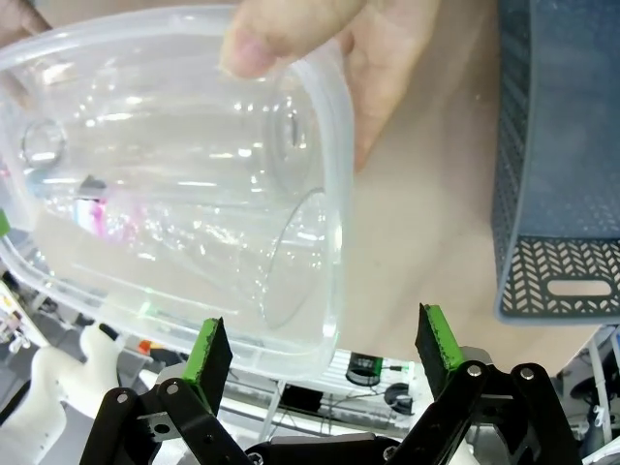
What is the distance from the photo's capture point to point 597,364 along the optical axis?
1.262 metres

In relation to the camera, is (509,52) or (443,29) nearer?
(509,52)

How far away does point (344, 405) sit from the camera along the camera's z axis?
102.3 cm

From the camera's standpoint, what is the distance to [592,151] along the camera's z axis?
0.276 meters

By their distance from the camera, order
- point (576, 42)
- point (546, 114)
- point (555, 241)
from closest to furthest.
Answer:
point (576, 42) < point (546, 114) < point (555, 241)

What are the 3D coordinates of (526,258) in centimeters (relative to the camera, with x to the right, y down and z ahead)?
(23.8, 1.9, 33.8)

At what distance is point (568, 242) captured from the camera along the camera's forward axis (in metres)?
0.341

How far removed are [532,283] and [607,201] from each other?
0.478 ft

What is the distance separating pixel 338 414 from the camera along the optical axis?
3.313 ft

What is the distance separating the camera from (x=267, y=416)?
0.982 m

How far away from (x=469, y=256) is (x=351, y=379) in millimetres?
475

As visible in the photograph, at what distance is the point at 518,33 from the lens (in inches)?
7.17

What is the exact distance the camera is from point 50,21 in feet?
1.043

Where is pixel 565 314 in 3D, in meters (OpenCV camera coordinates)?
(0.246, 0.071, 0.272)

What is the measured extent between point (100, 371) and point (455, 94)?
34.37 inches

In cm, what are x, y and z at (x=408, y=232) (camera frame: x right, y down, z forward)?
(11.6, -1.0, 40.7)

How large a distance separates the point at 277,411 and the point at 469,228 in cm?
89.9

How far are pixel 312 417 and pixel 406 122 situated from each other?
37.91 inches

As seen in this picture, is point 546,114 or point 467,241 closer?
point 546,114

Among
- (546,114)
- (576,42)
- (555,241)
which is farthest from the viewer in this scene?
(555,241)

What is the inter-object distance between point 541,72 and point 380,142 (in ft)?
0.591

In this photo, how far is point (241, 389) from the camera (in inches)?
43.52

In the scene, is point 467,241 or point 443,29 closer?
point 443,29
